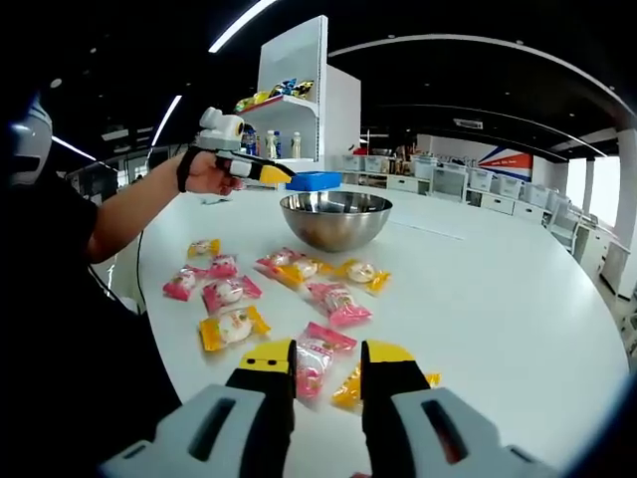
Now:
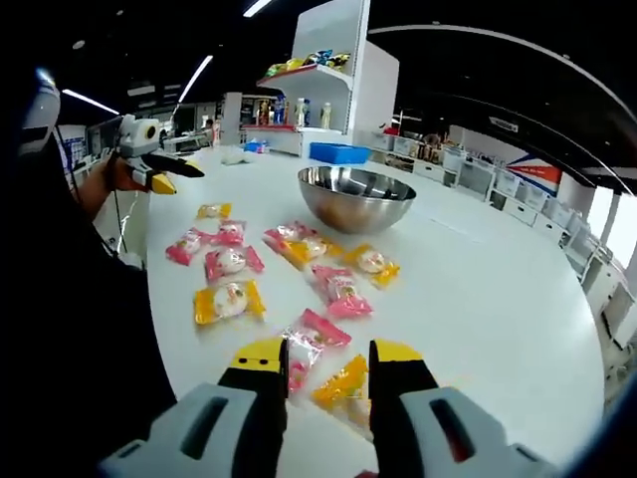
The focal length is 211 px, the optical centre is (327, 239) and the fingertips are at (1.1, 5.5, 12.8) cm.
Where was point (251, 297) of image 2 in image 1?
[254, 320]
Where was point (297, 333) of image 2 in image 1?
[304, 344]
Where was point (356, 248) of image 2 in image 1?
[344, 263]
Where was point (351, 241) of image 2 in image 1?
[339, 258]
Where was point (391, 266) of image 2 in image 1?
[381, 273]
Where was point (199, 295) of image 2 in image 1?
[203, 324]
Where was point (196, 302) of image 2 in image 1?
[202, 331]
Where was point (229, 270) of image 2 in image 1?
[228, 299]
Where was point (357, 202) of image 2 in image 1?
[339, 219]
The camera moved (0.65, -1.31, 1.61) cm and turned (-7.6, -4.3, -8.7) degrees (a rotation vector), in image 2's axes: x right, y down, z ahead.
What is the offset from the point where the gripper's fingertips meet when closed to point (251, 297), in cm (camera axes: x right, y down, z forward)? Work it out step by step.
Same point in image 1: (254, 320)
Lens distortion: too large to triangulate
Depth by eye ≈ 19.5 cm
Right of the camera ≈ -7.6 cm
Down from the camera ≈ 5.8 cm
Offset = (right, down, depth) − fingertips = (-7.6, 5.8, 19.5) − (1.1, 5.5, 12.8) = (-8.7, 0.3, 6.7) cm
Would the fingertips close on that exact spot? no
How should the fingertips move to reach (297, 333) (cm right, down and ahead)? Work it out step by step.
Same point in image 1: (304, 344)
Lens distortion: too large to triangulate
Depth by eye ≈ 16.4 cm
Right of the camera ≈ -2.6 cm
Down from the camera ≈ 7.9 cm
Offset = (right, down, depth) − fingertips = (-2.6, 7.9, 16.4) − (1.1, 5.5, 12.8) = (-3.7, 2.4, 3.6) cm
Would the fingertips close on that exact spot? no
